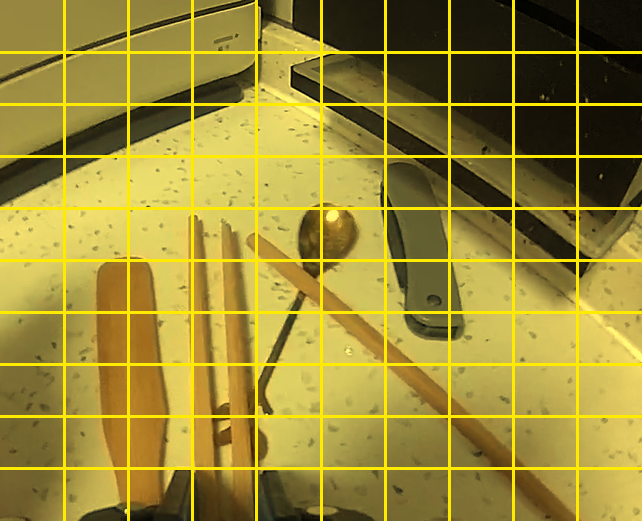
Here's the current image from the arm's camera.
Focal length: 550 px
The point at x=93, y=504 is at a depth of 15 centimeters.
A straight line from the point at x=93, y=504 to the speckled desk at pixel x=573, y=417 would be 18 centimeters long.
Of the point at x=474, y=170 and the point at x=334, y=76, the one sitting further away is the point at x=334, y=76.
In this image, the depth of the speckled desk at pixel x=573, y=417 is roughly 20 centimeters.
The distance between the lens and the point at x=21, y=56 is 22 centimeters.
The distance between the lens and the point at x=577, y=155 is 17 centimeters.
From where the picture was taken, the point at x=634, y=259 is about 21 centimeters away.
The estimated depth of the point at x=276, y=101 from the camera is 33 centimeters.
